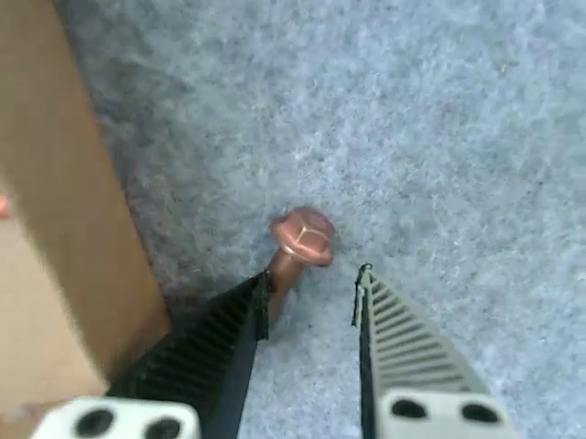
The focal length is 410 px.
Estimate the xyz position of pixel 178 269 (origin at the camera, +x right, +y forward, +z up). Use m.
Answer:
(-0.036, 0.128, -0.016)

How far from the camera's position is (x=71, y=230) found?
0.256 ft

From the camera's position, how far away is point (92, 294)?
80mm

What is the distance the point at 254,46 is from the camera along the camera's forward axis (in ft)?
0.35

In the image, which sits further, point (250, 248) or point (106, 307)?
point (250, 248)

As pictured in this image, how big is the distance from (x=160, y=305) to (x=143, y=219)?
1.04 inches

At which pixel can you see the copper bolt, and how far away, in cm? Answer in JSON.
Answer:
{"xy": [302, 236], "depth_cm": 11.4}

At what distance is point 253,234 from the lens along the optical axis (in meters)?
0.13

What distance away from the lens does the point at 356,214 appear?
130mm

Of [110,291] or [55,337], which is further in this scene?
[55,337]

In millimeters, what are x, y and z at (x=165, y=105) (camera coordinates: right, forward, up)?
(-34, 108, 30)

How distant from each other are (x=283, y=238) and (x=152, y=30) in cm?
6.2

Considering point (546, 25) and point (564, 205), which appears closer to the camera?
point (546, 25)

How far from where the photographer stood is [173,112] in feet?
0.36

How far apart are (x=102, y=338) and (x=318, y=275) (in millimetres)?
73

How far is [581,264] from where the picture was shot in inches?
6.05

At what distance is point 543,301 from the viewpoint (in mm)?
158

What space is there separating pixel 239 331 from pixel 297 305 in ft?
0.14
